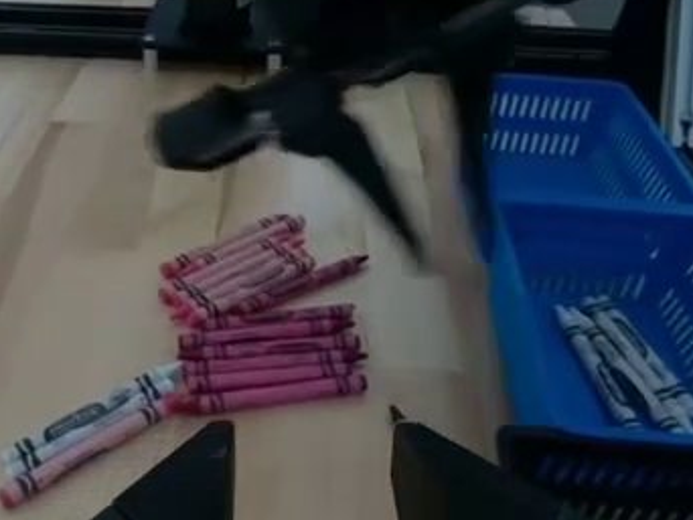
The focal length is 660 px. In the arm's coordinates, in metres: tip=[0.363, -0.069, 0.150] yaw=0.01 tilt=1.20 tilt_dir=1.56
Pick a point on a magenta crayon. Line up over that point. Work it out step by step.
Magenta crayon: pixel (329, 312)
Spot straight below the gripper: below the picture
Error right in the picture ~ 0.031 m
Error up in the picture ~ 0.200 m
Picture right, in the arm's axes = (cos(yaw), sin(yaw)) = (cos(0.01), sin(0.01)) = (1.000, 0.010)
Picture up, in the arm's axes = (-sin(yaw), cos(yaw)) = (-0.010, 1.000)
Move = error right * picture right + error up * picture up = 0.031 * (1.000, 0.010) + 0.200 * (-0.010, 1.000) = (0.029, 0.200) m
New position = tip + move = (0.363, -0.069) + (0.029, 0.200) = (0.392, 0.131) m
Distance to move = sqrt(0.029**2 + 0.200**2) = 0.202 m
Lined up before moving (within 0.02 m)? 0.202 >= 0.02, so no
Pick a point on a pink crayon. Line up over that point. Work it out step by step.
Pink crayon: pixel (130, 425)
Spot straight below the gripper: below the picture
Error right in the picture ~ -0.063 m
Error up in the picture ~ 0.128 m
Picture right, in the arm's axes = (cos(yaw), sin(yaw)) = (cos(0.01), sin(0.01)) = (1.000, 0.010)
Picture up, in the arm's axes = (-sin(yaw), cos(yaw)) = (-0.010, 1.000)
Move = error right * picture right + error up * picture up = -0.063 * (1.000, 0.010) + 0.128 * (-0.010, 1.000) = (-0.064, 0.127) m
New position = tip + move = (0.363, -0.069) + (-0.064, 0.127) = (0.299, 0.058) m
Distance to move = sqrt((-0.064)**2 + 0.127**2) = 0.142 m
Lined up before moving (within 0.02 m)? 0.142 >= 0.02, so no
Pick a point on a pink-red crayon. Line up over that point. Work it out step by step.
Pink-red crayon: pixel (217, 403)
Spot straight below the gripper: below the picture
Error right in the picture ~ -0.025 m
Error up in the picture ~ 0.139 m
Picture right, in the arm's axes = (cos(yaw), sin(yaw)) = (cos(0.01), sin(0.01)) = (1.000, 0.010)
Picture up, in the arm's axes = (-sin(yaw), cos(yaw)) = (-0.010, 1.000)
Move = error right * picture right + error up * picture up = -0.025 * (1.000, 0.010) + 0.139 * (-0.010, 1.000) = (-0.026, 0.139) m
New position = tip + move = (0.363, -0.069) + (-0.026, 0.139) = (0.337, 0.070) m
Distance to move = sqrt((-0.026)**2 + 0.139**2) = 0.141 m
Lined up before moving (within 0.02 m)? 0.141 >= 0.02, so no
